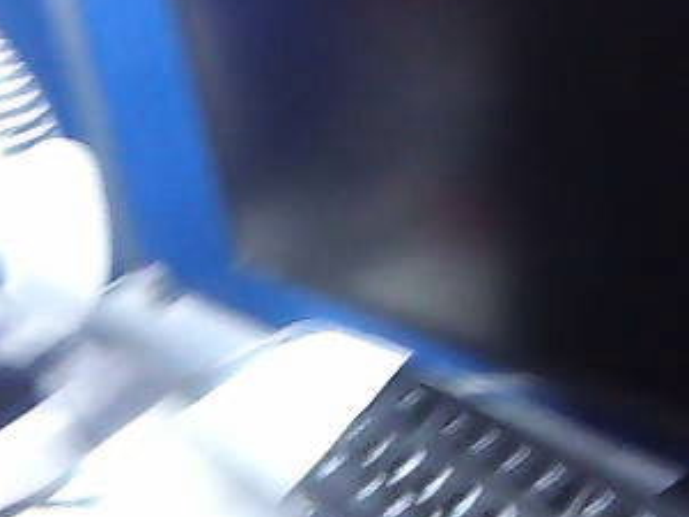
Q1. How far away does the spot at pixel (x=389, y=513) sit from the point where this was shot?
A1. 49.2 cm

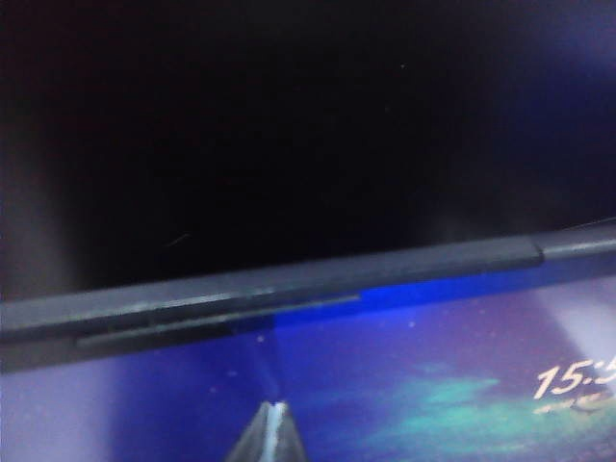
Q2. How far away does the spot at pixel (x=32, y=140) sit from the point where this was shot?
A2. 17.5 cm

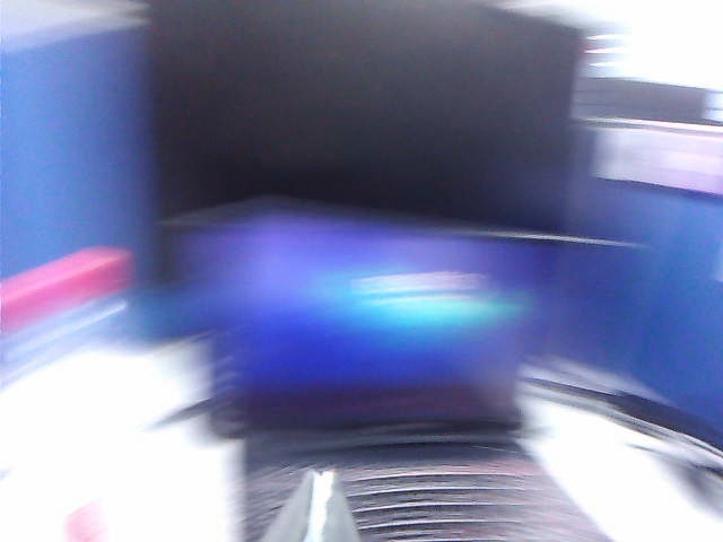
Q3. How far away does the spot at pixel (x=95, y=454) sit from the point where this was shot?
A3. 47.3 cm

